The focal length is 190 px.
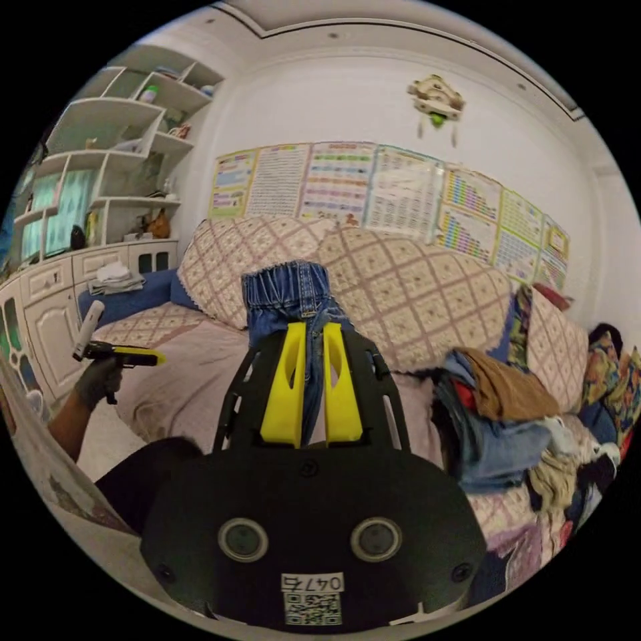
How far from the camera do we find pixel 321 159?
3.305ft

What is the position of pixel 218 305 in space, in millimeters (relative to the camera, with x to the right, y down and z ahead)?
(-575, -114, 930)

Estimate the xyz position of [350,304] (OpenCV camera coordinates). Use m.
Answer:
(0.125, -0.096, 0.822)

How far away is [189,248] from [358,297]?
3.803 feet

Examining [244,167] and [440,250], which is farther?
[244,167]

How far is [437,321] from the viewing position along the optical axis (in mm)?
735

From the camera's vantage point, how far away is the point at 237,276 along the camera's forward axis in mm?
915

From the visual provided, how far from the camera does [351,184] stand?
1.029 metres

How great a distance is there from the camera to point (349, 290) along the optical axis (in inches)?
32.89

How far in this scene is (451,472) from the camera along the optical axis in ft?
1.151

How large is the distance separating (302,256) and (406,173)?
919 mm

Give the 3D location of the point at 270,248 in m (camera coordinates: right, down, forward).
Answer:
(-0.273, -0.405, 0.900)

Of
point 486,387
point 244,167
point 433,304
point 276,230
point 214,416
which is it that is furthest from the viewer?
point 244,167

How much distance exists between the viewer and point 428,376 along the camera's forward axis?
0.744 meters

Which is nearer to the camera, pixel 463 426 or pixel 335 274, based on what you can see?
pixel 463 426

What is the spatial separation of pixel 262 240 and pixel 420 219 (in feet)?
3.230

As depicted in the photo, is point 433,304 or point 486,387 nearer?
point 486,387

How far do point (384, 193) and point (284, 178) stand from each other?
2.374 ft

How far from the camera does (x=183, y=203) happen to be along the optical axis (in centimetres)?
116.8

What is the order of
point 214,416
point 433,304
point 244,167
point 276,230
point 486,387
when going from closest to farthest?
1. point 486,387
2. point 214,416
3. point 433,304
4. point 276,230
5. point 244,167

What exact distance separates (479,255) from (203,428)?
1.663 meters

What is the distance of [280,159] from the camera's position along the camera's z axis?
106.2 centimetres

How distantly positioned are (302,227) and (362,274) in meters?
0.412
